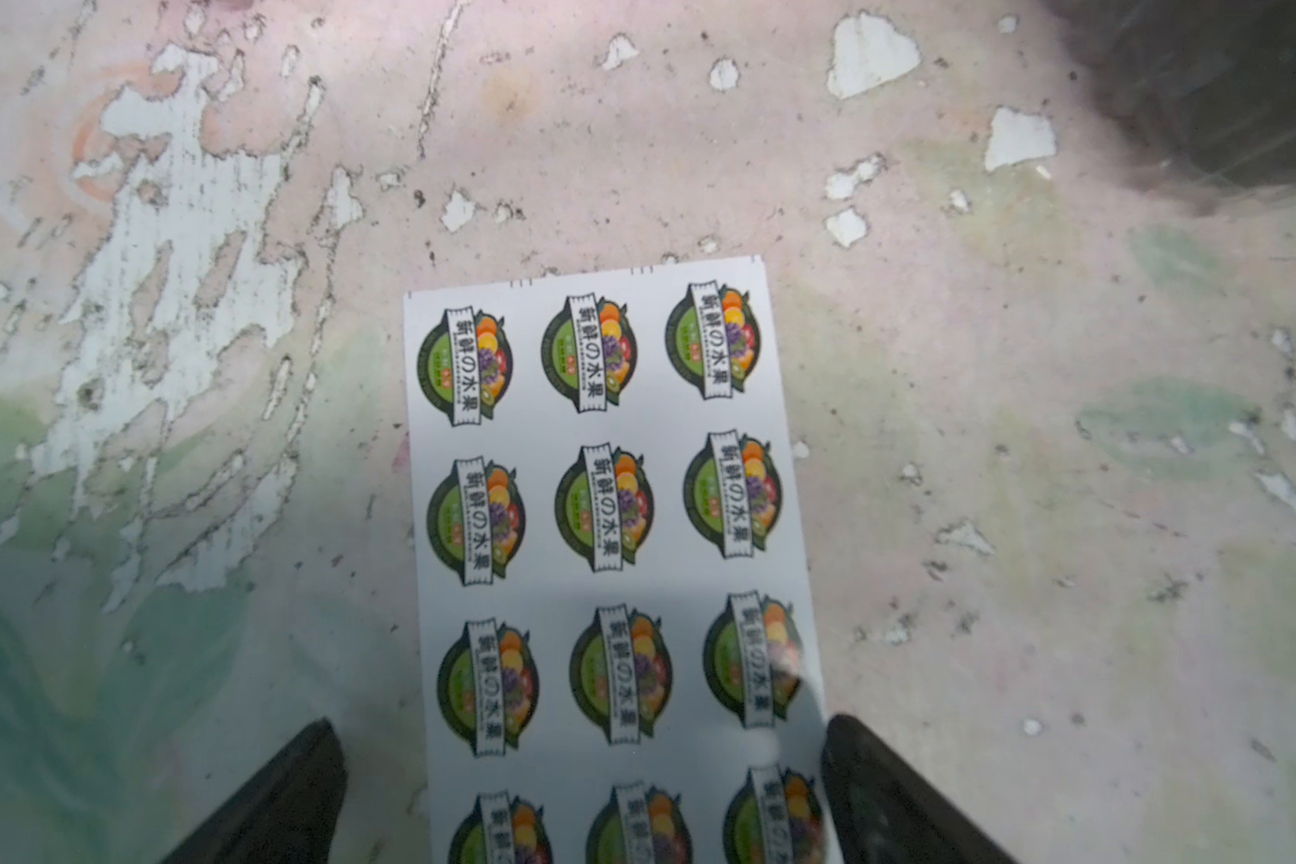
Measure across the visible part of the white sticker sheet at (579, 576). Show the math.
Physical size ≈ 7.3 cm
Opposite edges: (419, 589), (806, 559)
Size in pixels = √((806 − 419)² + (589 − 559)²) = 388 px
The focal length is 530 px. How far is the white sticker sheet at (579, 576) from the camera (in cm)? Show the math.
Depth = focal length × physical size ÷ size in pixels = 530 × 7.3 ÷ 388 = 10.0 cm
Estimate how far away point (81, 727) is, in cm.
9.7
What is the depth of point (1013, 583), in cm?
9.9
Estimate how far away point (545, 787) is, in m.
0.094
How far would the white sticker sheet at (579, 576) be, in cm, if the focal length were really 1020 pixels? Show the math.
Depth = focal length × physical size ÷ size in pixels = 1020 × 7.3 ÷ 388 = 19.2 cm
